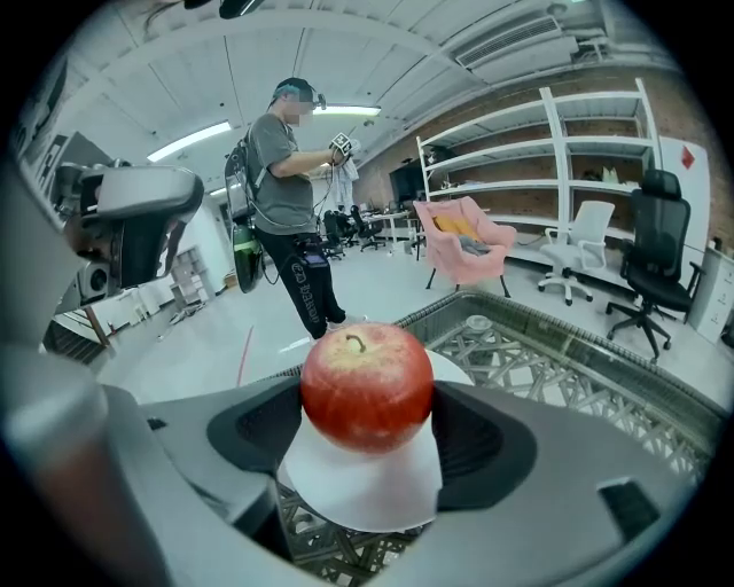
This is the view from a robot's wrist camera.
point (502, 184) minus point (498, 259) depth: 0.38 meters
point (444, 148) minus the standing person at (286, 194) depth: 1.37 meters
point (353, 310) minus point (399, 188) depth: -1.75 meters
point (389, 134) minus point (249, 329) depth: 1.60 meters
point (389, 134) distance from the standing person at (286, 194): 4.11 meters
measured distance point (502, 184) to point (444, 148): 1.24 meters
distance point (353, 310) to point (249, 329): 1.11 meters
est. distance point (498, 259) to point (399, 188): 2.98 meters
